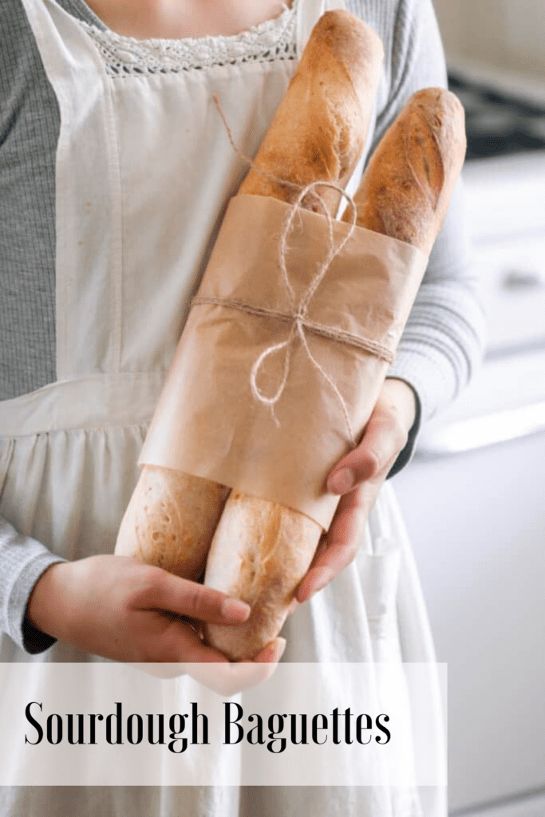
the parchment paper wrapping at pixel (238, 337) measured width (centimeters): 13
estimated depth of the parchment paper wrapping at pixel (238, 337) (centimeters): 90
